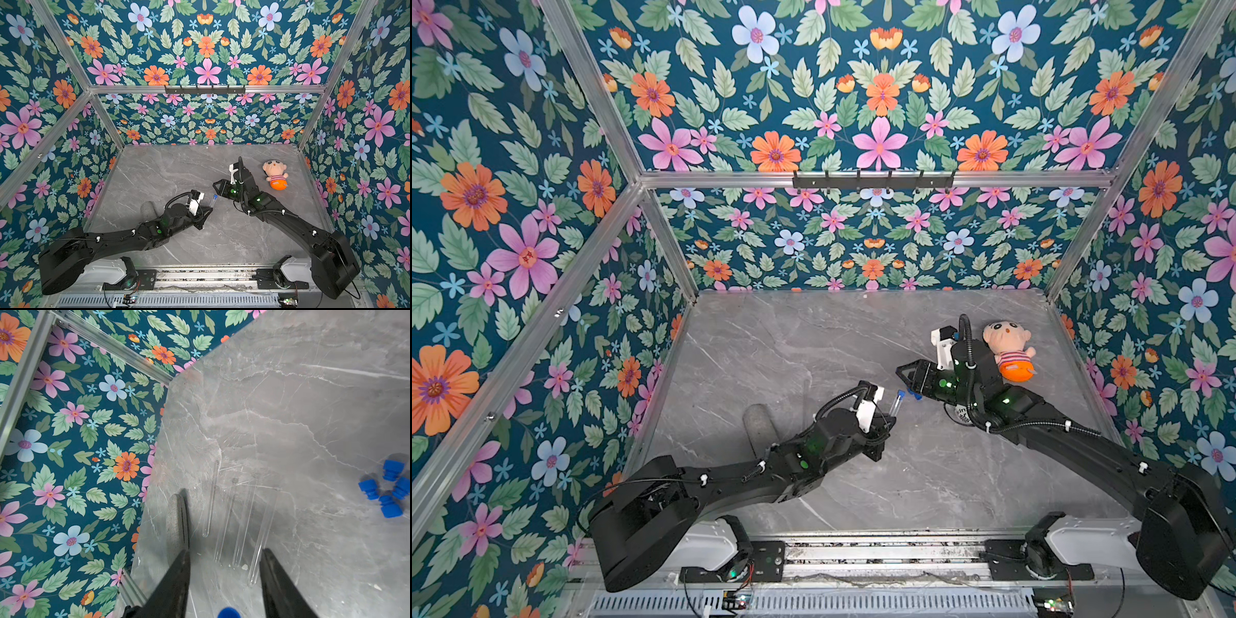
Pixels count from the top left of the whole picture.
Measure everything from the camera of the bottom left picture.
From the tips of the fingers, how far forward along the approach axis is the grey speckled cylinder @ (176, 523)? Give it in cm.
24.2 cm
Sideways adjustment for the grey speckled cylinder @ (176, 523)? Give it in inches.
left 4.2 in
